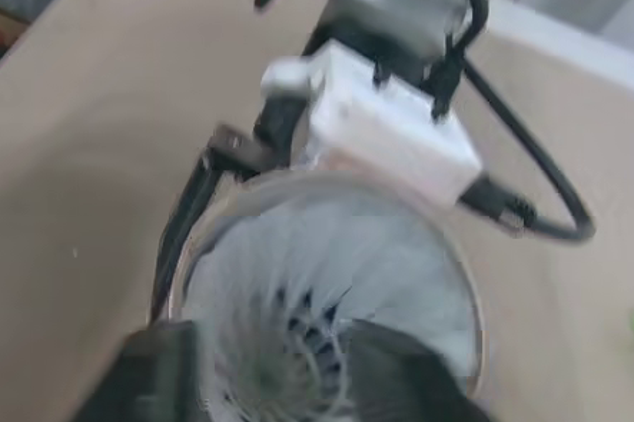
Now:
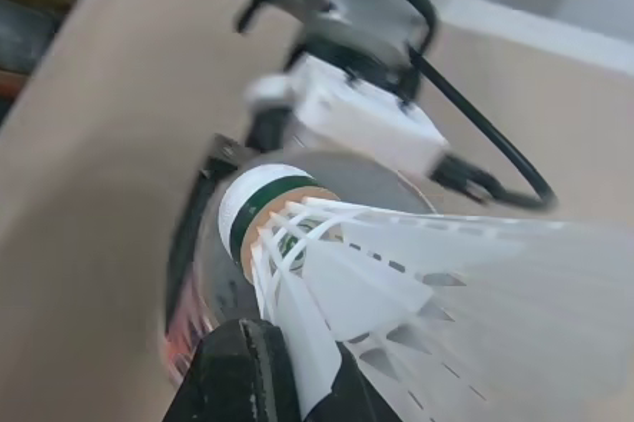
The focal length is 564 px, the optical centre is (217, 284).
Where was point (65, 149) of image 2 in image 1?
[55, 116]
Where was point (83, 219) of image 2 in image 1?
[62, 196]
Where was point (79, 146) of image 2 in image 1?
[71, 115]
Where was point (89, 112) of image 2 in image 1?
[88, 79]
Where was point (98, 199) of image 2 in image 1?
[82, 176]
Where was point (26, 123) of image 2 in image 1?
[17, 83]
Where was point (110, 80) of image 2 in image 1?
[117, 47]
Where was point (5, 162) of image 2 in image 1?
out of view
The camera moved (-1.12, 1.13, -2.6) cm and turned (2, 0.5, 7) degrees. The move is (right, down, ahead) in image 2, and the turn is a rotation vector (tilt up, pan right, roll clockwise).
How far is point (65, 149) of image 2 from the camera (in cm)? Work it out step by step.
Same point in image 1: (55, 116)
Lens distortion: small
Without the rotation = (55, 116) rotated by (-2, -0.5, -7) degrees = (33, 158)
Disparity in x = 33 - 65 = -32 px
Pixels from centre = 33 - 217 = -184 px
Depth = (focal length * move right - pixels from centre * move ahead) / disparity = (564 * (-1.12) - (-184) * (-2.6)) / (-32) = (-631.68 - 478.4) / (-32) = -1110.08 / (-32) = 34.7 cm
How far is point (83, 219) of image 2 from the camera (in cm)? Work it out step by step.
Same point in image 1: (62, 196)
Lens distortion: small
Without the rotation = (62, 196) rotated by (-2, -0.5, -7) degrees = (49, 236)
Disparity in x = 49 - 83 = -34 px
Pixels from centre = 49 - 217 = -168 px
Depth = (focal length * move right - pixels from centre * move ahead) / disparity = (564 * (-1.12) - (-168) * (-2.6)) / (-34) = (-631.68 - 436.8) / (-34) = -1068.48 / (-34) = 31.4 cm
